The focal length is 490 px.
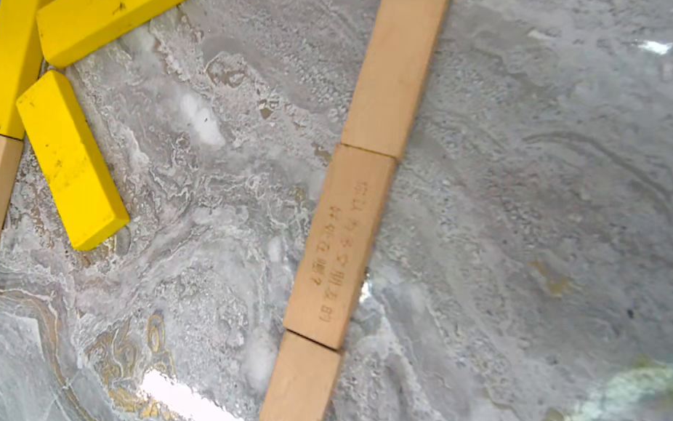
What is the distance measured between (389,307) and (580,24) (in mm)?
123

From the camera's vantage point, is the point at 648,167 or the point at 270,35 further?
the point at 270,35

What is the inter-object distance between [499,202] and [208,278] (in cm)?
12.7

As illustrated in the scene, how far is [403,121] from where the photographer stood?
0.672 ft

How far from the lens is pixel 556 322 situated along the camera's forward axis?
20.6 cm

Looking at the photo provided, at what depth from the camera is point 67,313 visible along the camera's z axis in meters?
0.239

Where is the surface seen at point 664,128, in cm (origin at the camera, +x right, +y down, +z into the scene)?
(11.0, -2.7, 20.6)

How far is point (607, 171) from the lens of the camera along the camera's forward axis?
0.680 feet

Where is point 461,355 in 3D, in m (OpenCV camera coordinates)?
(0.045, 0.052, 0.209)

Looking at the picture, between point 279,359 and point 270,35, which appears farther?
point 270,35

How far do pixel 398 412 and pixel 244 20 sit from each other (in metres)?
0.178

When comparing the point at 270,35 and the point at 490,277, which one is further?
the point at 270,35

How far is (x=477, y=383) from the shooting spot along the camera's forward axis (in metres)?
0.208

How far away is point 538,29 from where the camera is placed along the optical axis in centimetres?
21.5

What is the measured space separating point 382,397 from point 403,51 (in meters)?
0.131

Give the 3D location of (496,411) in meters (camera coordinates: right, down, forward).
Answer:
(0.056, 0.070, 0.206)

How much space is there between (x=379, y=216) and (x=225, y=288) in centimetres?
7.7

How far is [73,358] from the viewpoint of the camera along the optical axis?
23.6 centimetres

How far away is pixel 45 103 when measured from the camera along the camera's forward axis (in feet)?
0.769

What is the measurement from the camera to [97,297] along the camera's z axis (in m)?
0.237

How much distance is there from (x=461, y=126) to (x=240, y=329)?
0.124 metres
